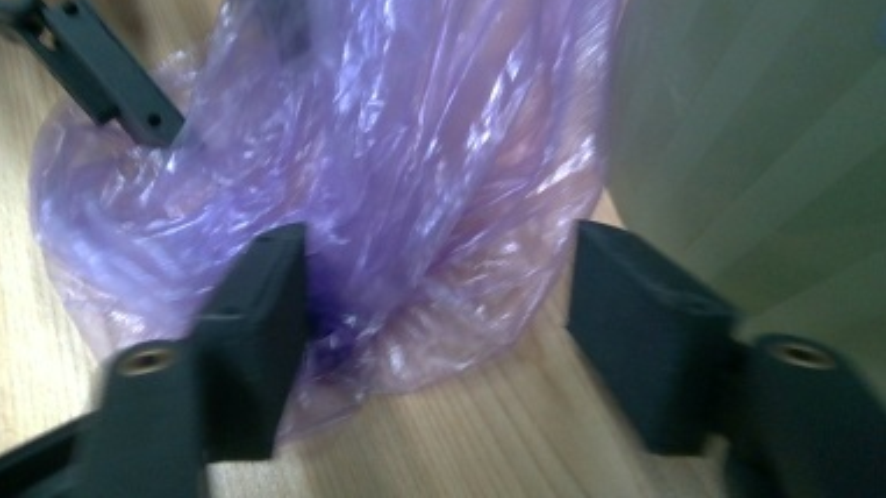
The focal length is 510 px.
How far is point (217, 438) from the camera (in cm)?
6.6
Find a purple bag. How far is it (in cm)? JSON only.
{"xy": [391, 96], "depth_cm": 10.8}
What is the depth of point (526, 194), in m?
0.111
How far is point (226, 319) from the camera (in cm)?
6.5
